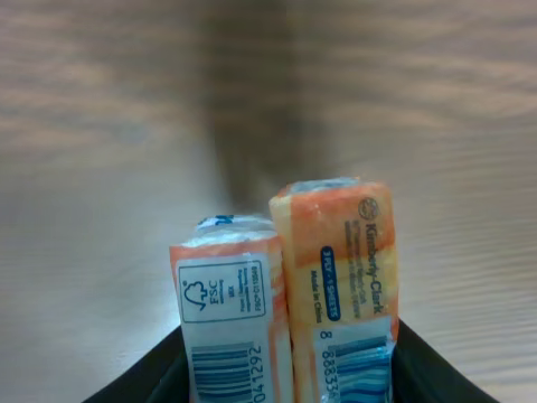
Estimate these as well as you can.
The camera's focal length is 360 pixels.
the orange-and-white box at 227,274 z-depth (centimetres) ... 7.0
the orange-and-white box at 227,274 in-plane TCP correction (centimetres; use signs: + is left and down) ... 1.1, -2.9
